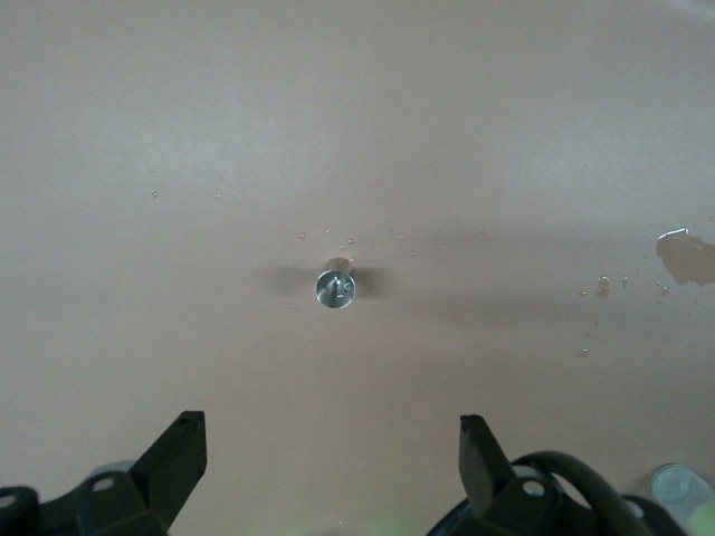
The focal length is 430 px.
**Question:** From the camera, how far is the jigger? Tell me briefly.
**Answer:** Depth: 21 inches.

